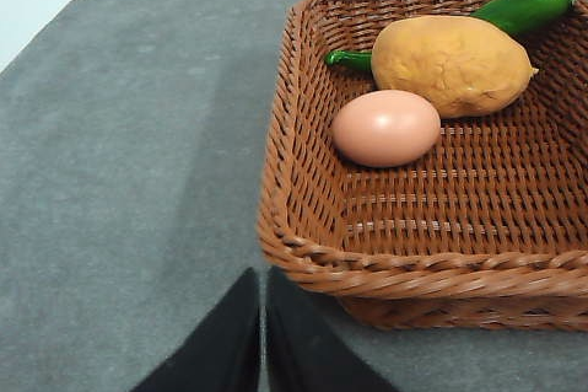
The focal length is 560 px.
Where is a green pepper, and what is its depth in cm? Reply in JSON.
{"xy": [524, 4], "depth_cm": 35.8}
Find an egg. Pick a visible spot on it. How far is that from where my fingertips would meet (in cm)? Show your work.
Where the fingertips would meet: at (267, 283), depth ≈ 12.3 cm
Egg: at (388, 128), depth ≈ 29.6 cm
Forward = object depth − fingertip depth = 29.6 − 12.3 = 17.3 cm
Right of the fingertips ≈ 6.6 cm
Down from the fingertips ≈ -4.1 cm
Straight-line distance = √(forward² + right² + down²) = √(17.3² + 6.6² + (-4.1)²) = 19.0 cm
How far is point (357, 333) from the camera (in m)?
0.243
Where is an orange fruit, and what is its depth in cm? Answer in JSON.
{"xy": [451, 66], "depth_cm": 31.8}
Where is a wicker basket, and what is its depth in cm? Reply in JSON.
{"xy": [303, 224], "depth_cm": 24.0}
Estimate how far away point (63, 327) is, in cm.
26.3
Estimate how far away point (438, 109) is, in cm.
33.1
